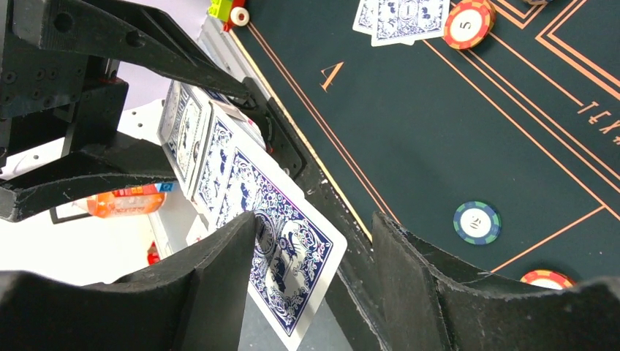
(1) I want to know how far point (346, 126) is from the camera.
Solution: Approximately 39.7 centimeters
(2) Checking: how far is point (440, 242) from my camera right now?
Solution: Approximately 32.3 centimeters
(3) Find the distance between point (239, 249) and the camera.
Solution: Approximately 11.1 centimeters
